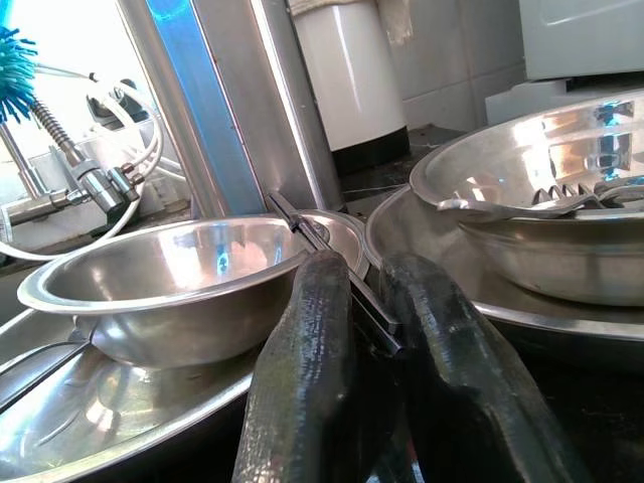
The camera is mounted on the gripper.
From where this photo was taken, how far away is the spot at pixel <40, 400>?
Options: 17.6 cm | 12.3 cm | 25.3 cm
17.6 cm
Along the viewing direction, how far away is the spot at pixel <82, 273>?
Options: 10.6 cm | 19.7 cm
19.7 cm
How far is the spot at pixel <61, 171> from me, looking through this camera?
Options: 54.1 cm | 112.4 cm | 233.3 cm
54.1 cm
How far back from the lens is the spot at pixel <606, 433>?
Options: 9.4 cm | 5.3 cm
9.4 cm
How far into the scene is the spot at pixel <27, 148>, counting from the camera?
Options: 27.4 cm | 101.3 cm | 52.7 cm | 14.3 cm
52.7 cm
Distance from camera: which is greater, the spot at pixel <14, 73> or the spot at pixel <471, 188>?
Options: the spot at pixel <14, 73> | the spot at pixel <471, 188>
the spot at pixel <14, 73>
